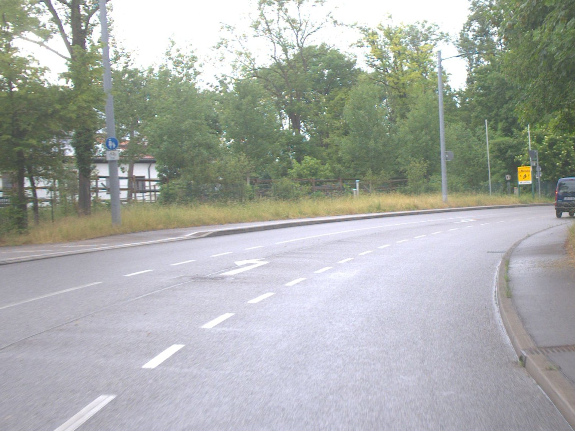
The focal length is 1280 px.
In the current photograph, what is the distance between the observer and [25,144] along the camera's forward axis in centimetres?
3608

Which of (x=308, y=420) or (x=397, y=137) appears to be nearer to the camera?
(x=308, y=420)

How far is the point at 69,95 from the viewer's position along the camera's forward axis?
36688 millimetres

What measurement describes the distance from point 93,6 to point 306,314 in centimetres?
3164

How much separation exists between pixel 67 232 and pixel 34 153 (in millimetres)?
2691

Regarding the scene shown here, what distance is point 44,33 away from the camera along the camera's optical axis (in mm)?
37124

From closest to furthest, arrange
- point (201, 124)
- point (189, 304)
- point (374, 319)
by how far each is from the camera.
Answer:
point (374, 319) → point (189, 304) → point (201, 124)

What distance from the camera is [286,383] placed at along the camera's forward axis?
9.99 meters

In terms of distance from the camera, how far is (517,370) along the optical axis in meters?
10.8

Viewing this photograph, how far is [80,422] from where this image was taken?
8170 mm

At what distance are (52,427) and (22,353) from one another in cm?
361

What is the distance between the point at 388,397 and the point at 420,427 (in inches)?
43.0

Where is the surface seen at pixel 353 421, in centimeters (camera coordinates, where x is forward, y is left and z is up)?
(827, -43, -133)

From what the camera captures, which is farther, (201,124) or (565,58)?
(201,124)

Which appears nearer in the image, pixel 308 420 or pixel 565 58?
pixel 308 420

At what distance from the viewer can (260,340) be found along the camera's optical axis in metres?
12.6

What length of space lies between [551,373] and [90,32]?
119 ft

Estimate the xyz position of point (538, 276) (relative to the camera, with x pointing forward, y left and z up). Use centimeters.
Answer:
(1980, -391, -94)

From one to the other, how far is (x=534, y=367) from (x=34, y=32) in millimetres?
28915

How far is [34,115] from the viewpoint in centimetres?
3602

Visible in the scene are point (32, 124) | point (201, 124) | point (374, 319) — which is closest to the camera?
point (374, 319)

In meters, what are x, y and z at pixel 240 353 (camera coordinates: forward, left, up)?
(11.67, 0.43, -1.25)

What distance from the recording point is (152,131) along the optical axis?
51.7 meters
